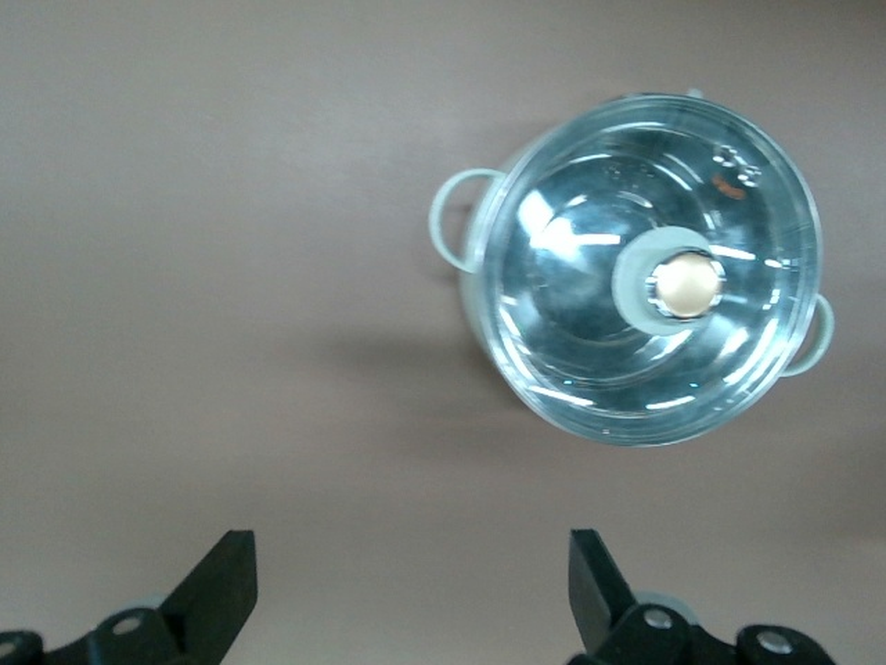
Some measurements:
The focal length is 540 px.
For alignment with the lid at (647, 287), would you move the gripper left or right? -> Right
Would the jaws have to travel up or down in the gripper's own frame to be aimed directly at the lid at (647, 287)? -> Up
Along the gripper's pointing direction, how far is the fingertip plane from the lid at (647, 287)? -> 6.3 in
